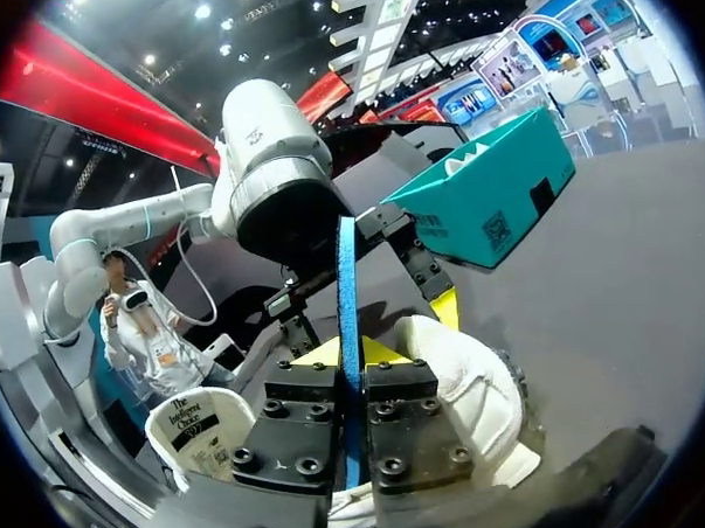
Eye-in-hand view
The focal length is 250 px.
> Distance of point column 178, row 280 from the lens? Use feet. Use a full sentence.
The range from the camera to point column 178, row 280 is 7.8ft.
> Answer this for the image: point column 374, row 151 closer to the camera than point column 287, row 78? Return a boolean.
True
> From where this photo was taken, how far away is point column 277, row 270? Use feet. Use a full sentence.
In this image, the depth of point column 277, row 270 is roughly 8.5ft.
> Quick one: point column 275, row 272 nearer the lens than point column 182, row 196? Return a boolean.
False
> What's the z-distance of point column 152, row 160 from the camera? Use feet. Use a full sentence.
As far as I can tell, point column 152, row 160 is 13.9ft from the camera.
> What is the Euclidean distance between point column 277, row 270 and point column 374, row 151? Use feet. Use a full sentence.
The 3D distance between point column 277, row 270 and point column 374, row 151 comes to 5.5ft.
